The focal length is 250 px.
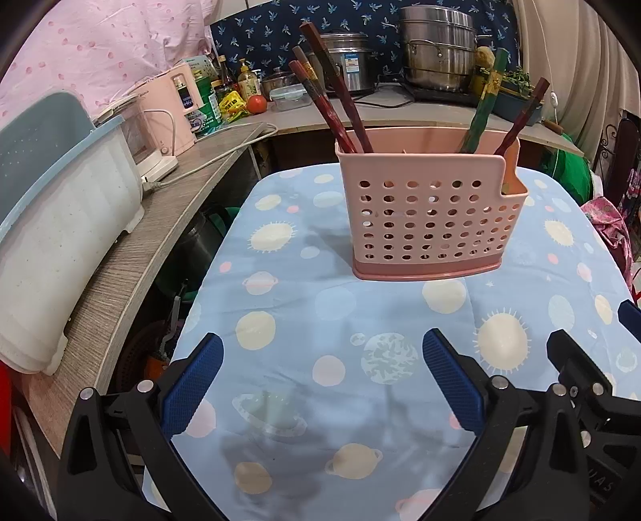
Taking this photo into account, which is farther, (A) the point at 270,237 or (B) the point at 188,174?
(B) the point at 188,174

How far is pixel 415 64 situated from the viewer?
58.4 centimetres

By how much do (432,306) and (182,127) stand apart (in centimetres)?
69.2

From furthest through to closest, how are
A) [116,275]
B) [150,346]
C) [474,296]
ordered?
[150,346], [116,275], [474,296]

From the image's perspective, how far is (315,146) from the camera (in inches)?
28.43

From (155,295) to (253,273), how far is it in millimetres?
426

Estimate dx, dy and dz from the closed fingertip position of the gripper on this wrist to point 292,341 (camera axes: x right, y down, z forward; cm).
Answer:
(-2.8, 4.6, 10.2)

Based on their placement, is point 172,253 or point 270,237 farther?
point 172,253

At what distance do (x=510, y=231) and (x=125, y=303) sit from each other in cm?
43.4

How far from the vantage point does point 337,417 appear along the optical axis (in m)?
0.177

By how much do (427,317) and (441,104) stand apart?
2.490 ft

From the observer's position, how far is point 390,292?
0.252 meters

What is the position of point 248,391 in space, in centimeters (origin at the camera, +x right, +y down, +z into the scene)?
(-6.9, 12.4, 20.3)

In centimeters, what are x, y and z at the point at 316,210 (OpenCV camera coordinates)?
(-0.7, -7.6, 36.9)

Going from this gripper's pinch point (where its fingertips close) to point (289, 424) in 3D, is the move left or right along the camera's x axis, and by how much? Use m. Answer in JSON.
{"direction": "left", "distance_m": 0.027}

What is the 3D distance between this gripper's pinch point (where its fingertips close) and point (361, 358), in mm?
104

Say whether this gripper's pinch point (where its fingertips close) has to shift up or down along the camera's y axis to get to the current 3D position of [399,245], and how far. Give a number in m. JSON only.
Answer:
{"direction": "up", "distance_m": 0.049}

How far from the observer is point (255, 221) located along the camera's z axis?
1.236 ft

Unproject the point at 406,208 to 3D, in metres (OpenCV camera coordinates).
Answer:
(0.071, -0.043, 0.194)

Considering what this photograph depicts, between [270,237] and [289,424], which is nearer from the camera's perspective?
[289,424]

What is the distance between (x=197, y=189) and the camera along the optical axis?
1.169 ft

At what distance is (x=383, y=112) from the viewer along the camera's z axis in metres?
0.578

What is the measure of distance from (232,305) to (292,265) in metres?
0.087

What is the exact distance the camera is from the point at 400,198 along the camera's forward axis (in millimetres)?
188

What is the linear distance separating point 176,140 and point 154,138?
77mm

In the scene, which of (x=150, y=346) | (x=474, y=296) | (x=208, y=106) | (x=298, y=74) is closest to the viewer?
(x=298, y=74)

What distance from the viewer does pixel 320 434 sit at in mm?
168
